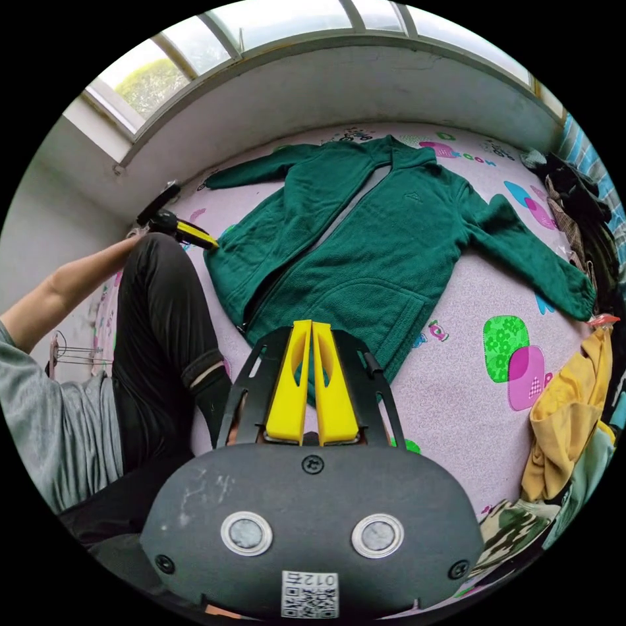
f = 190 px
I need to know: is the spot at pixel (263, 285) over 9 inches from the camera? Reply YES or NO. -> YES
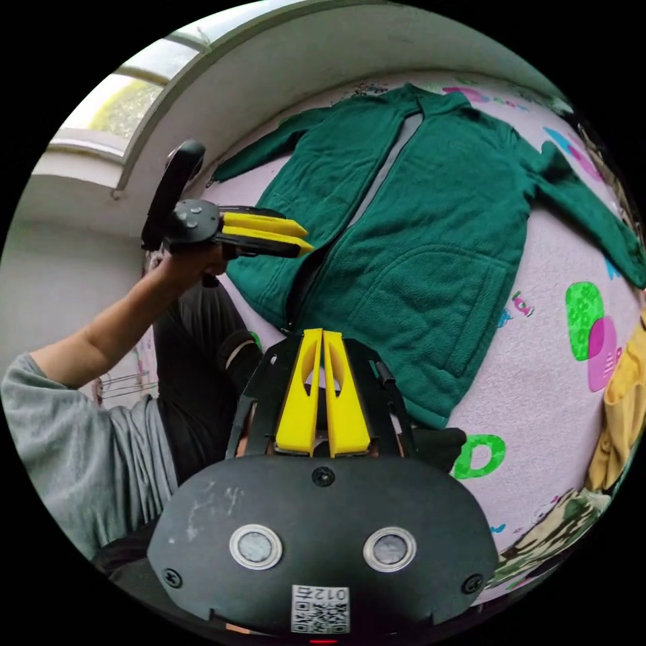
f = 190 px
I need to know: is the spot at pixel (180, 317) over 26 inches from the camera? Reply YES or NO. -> NO
